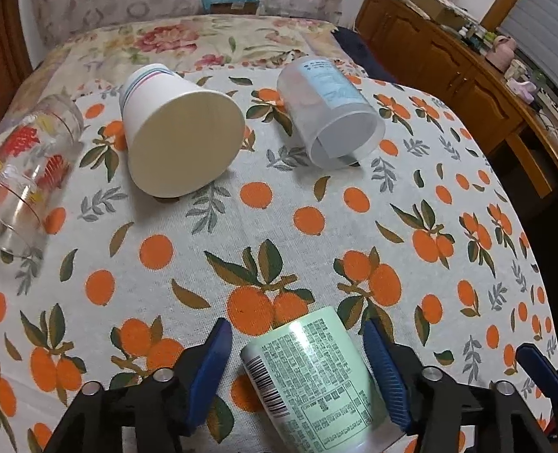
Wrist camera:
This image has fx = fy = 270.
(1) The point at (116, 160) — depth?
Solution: The point at (116, 160) sits about 17 cm away.
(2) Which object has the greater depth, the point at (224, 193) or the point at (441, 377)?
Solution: The point at (224, 193), I'd say.
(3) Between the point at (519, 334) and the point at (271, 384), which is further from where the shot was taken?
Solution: That would be the point at (519, 334).
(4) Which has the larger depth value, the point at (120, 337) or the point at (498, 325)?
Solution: The point at (498, 325) is the more distant one.
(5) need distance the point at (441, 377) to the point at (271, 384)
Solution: The distance is about 6 cm.
